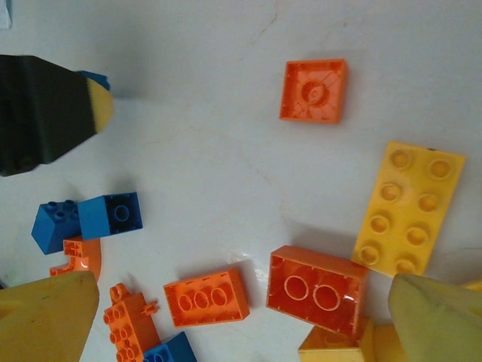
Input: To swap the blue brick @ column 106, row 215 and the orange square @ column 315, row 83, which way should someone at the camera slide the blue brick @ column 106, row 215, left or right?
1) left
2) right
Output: 2
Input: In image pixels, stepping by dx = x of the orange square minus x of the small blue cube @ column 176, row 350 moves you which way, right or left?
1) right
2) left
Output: 1
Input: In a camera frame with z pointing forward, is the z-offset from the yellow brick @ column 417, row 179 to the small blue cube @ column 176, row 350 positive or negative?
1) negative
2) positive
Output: 2
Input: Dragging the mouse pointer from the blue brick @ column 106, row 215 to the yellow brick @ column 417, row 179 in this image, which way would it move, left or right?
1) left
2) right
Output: 2
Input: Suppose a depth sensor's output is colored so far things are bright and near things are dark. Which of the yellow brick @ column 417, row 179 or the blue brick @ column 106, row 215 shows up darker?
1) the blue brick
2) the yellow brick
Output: 2
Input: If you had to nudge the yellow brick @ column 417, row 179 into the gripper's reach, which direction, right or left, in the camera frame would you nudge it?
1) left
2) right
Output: 1
